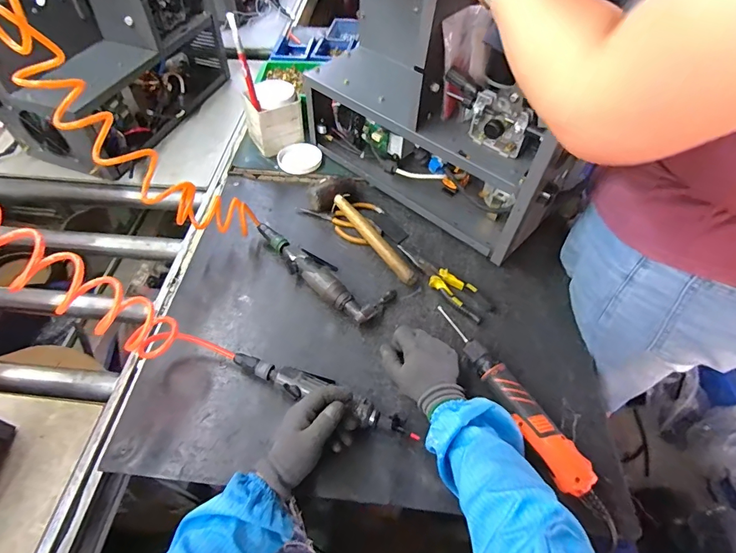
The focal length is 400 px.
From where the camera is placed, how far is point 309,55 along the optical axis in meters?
1.077

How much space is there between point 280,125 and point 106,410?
65.5 centimetres

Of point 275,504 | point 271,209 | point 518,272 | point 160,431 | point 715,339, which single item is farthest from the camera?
point 271,209

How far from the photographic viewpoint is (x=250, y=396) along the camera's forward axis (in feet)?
1.963

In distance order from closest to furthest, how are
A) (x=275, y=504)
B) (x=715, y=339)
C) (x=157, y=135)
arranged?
(x=275, y=504) < (x=715, y=339) < (x=157, y=135)

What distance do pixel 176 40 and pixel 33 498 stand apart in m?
1.005

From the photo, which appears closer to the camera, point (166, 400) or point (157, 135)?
point (166, 400)

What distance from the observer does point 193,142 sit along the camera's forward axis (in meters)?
1.003

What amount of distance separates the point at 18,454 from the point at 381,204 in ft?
2.398

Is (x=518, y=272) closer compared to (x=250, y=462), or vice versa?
(x=250, y=462)

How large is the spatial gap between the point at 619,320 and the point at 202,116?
1.055m

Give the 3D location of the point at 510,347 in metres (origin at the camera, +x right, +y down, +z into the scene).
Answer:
(0.225, 0.113, 0.657)

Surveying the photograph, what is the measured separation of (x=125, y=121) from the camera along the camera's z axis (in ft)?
3.094

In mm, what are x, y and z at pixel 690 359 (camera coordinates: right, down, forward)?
(410, 106, 542)

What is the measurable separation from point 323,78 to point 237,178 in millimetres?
288

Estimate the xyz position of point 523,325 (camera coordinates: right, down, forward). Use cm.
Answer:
(25.3, 8.1, 67.8)

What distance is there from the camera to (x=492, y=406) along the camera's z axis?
509 millimetres

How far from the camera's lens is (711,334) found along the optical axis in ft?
1.650

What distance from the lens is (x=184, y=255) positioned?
30.60 inches

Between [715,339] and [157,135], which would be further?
[157,135]

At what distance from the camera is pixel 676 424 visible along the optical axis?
1132 millimetres

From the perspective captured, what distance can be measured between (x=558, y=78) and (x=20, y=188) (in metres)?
1.245

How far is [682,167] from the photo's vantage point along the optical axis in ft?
1.479
